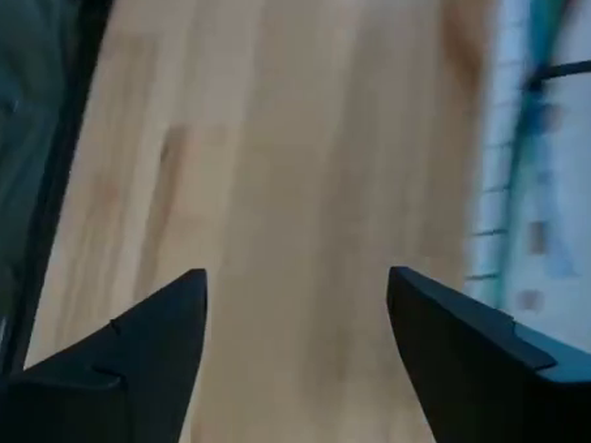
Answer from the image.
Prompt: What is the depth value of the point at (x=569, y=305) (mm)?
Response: 151

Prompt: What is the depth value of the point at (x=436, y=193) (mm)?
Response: 171

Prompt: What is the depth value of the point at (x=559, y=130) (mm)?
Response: 161

